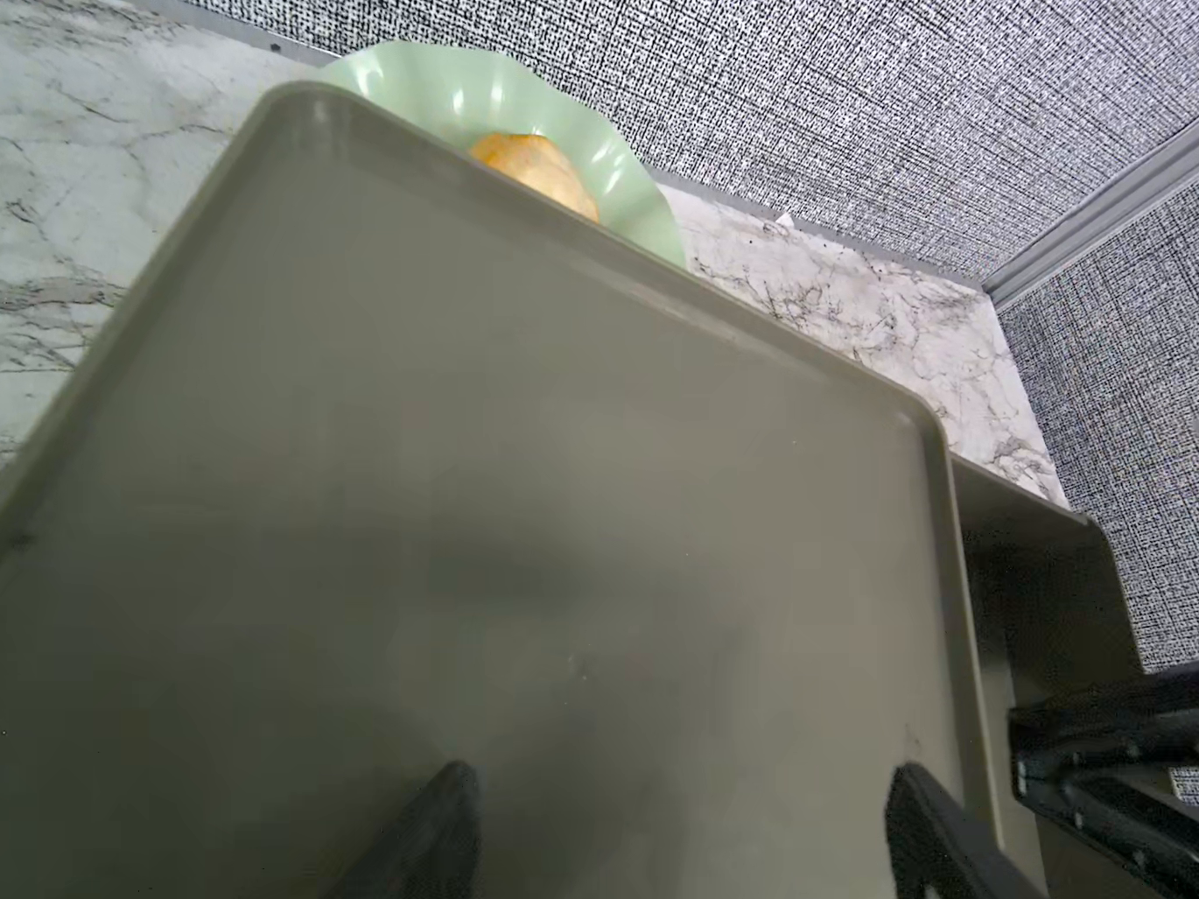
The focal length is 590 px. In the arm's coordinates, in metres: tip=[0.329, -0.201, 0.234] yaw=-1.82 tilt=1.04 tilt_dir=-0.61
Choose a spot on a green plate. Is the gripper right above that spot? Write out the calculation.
Green plate: at (463, 94)
Going straight down, the gripper lands at: (629, 787)
Offset right in the picture ≈ -0.046 m
Offset up in the picture ≈ 0.351 m
Picture right, in the arm's axes = (cos(yaw), sin(yaw)) = (cos(-1.82), sin(-1.82)) = (-0.247, -0.969)
Picture up, in the arm's axes = (-sin(yaw), cos(yaw)) = (0.969, -0.247)
Move = offset right × picture right + offset up × picture up = -0.046 × (-0.247, -0.969) + 0.351 × (0.969, -0.247) = (0.351, -0.042) m
Goal = tip + move = (0.329, -0.201) + (0.351, -0.042) = (0.680, -0.243) m
Length of the move = √(0.351² + (-0.042)²) = 0.354 m
Lined up (within 0.02 m)? 0.354 ≥ 0.02, so no
